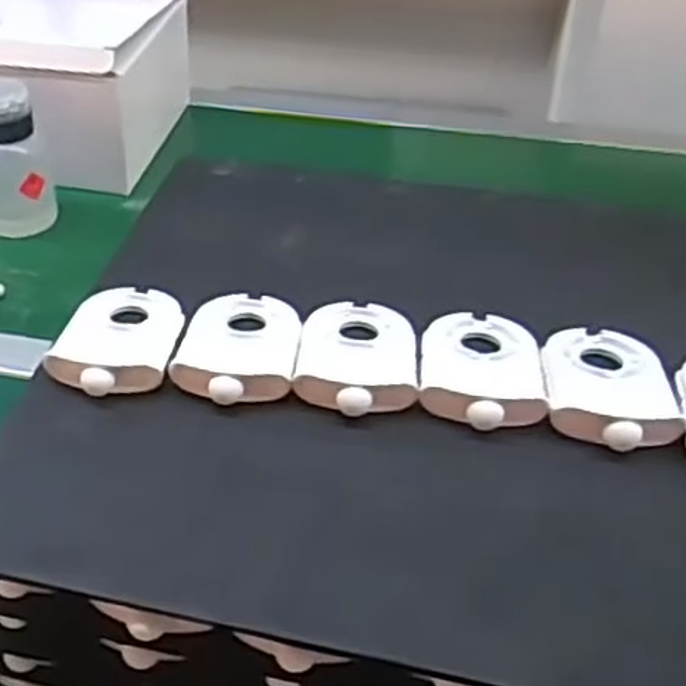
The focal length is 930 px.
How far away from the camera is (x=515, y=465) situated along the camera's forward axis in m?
0.425

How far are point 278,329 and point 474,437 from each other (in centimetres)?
11.6

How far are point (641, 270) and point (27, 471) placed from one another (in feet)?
1.192

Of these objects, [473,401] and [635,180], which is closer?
[473,401]

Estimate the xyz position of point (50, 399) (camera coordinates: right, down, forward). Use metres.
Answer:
(-0.142, 0.028, 0.439)

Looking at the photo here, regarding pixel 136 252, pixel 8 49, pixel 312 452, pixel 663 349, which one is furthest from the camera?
pixel 8 49

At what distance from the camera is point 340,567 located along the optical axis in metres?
0.377

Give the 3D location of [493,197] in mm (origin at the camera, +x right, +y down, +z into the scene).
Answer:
(94, -92, 604)

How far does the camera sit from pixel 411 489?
41.0 centimetres

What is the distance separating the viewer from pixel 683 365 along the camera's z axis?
0.483 metres

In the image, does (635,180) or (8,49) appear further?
(635,180)

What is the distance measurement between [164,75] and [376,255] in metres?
0.401

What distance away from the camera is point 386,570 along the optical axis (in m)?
0.378

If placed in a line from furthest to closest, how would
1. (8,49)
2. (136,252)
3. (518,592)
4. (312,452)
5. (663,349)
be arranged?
(8,49)
(136,252)
(663,349)
(312,452)
(518,592)

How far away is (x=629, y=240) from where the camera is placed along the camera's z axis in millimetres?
589

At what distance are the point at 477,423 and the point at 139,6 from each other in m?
0.547

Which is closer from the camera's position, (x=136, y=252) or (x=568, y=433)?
(x=568, y=433)

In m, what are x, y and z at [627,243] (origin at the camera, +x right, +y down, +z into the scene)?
(0.171, -0.060, 0.586)

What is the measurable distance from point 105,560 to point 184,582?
3.5cm

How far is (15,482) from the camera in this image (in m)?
0.399

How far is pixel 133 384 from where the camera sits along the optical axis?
0.442 meters

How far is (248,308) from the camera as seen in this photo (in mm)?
497

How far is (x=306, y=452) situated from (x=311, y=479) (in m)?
0.016
